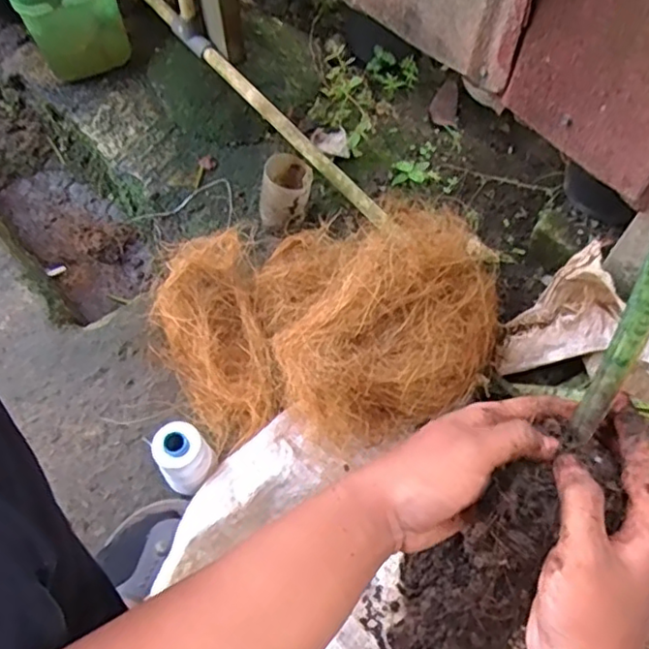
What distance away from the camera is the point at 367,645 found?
63.8cm

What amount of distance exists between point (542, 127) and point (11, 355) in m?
0.675

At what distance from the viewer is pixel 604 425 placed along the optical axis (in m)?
0.416

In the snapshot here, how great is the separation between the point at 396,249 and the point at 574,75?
231mm

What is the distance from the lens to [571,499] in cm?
35.3

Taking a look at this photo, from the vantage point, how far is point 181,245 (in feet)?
2.552

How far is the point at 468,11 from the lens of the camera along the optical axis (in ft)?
2.069

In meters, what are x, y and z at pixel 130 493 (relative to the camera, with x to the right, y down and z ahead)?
(-0.218, 0.189, 0.711)

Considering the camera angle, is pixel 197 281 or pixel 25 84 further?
pixel 25 84

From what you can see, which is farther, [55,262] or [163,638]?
[55,262]

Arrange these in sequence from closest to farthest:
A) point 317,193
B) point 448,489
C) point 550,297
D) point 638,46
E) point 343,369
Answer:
point 448,489 < point 638,46 < point 343,369 < point 550,297 < point 317,193

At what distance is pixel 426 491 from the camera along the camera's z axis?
1.210 ft

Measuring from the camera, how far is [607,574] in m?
0.336

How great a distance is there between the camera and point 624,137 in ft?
1.897

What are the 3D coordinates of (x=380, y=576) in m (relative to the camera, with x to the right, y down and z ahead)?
(0.059, 0.265, 0.667)

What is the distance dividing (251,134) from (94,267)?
330 millimetres

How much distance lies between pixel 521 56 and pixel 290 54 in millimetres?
460

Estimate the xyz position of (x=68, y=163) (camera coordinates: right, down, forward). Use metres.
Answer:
(-0.435, -0.274, 1.078)

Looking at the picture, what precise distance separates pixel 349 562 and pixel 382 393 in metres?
0.331

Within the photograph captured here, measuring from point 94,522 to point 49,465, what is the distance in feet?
0.290

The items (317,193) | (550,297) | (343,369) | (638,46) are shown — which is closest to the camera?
(638,46)

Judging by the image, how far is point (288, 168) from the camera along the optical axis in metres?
0.836

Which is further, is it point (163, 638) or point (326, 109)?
point (326, 109)
